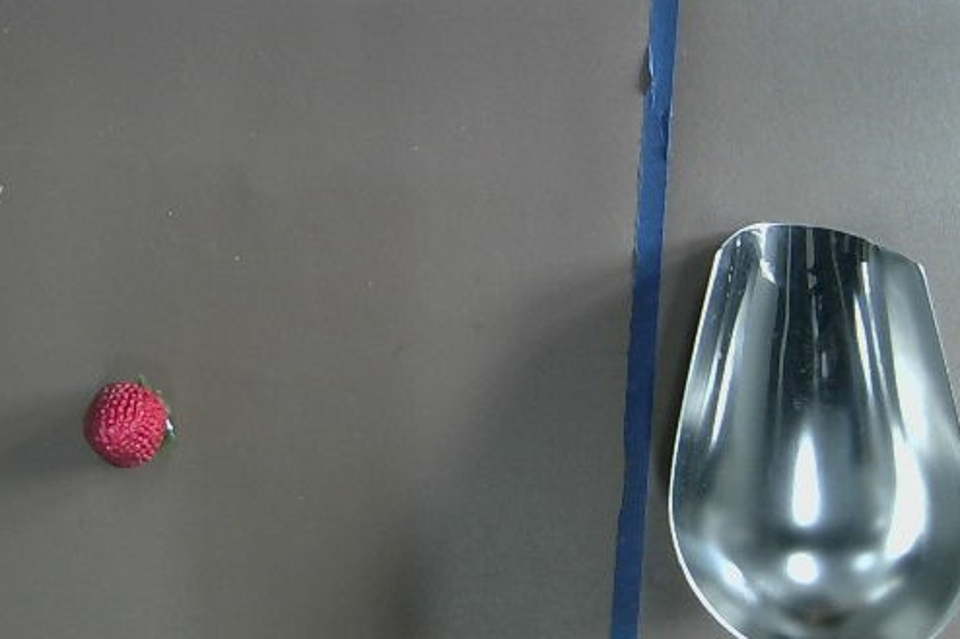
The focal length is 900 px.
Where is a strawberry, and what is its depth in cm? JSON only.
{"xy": [129, 426], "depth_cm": 33.3}
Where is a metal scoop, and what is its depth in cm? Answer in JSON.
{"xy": [819, 472], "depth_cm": 30.9}
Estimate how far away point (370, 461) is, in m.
0.350
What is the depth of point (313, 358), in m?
0.352
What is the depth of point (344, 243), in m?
0.350
